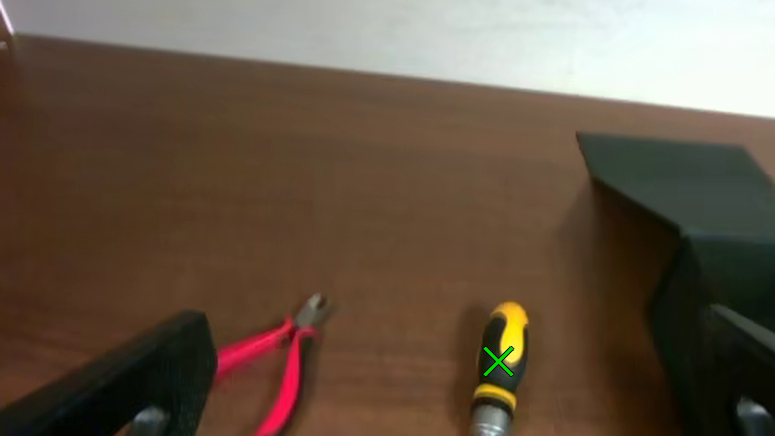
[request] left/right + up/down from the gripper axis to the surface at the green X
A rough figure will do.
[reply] Aligning the claw with the surface at the green X in the tool frame takes 3 centimeters right and 17 centimeters down.
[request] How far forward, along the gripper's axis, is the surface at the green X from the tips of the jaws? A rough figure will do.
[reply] Depth-wise, along the approach, the surface at the green X lies in front of the fingers by 14 centimeters.
